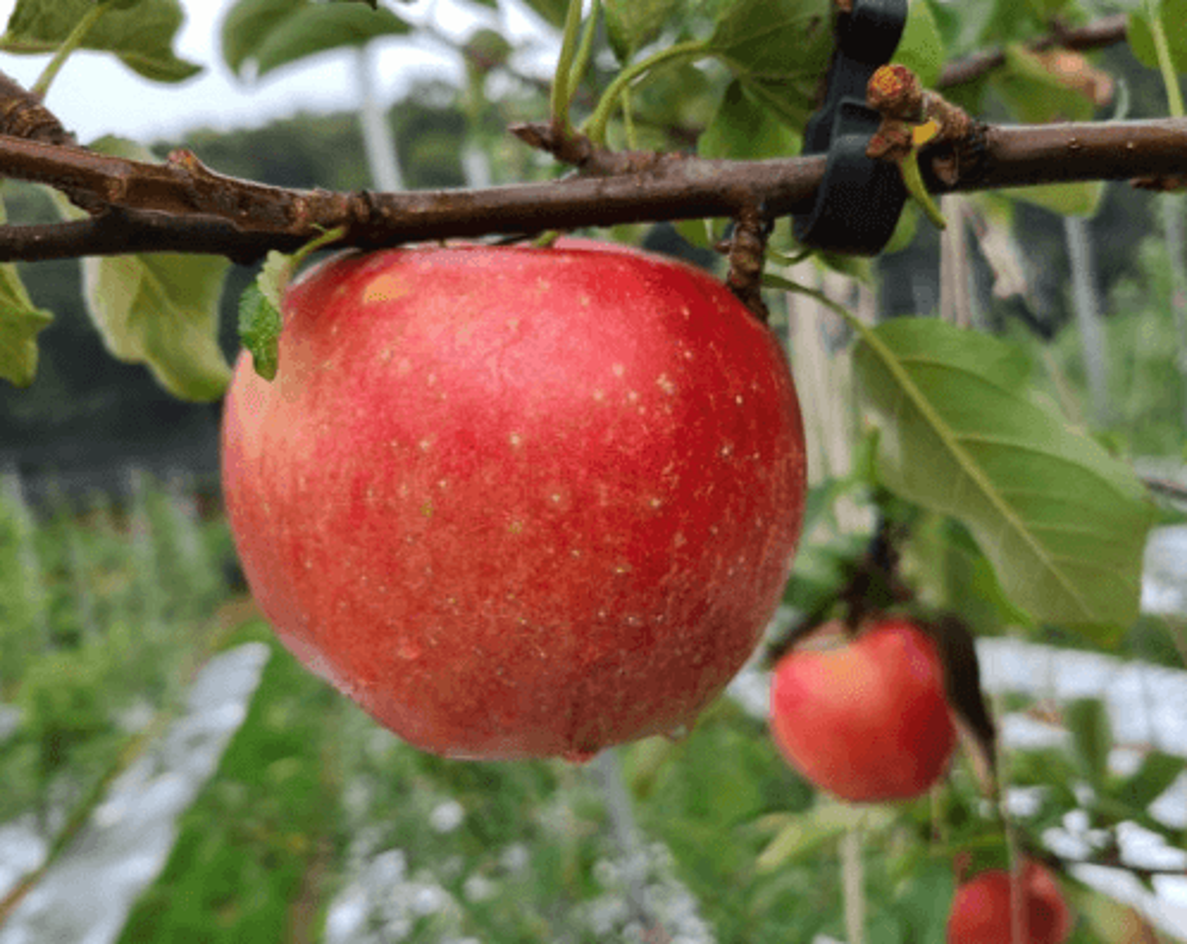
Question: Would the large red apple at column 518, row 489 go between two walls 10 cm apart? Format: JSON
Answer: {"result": true}

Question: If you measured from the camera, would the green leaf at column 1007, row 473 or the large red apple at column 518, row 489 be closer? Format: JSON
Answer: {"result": "large red apple"}

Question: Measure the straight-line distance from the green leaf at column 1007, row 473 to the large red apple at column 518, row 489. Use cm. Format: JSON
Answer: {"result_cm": 10.3}

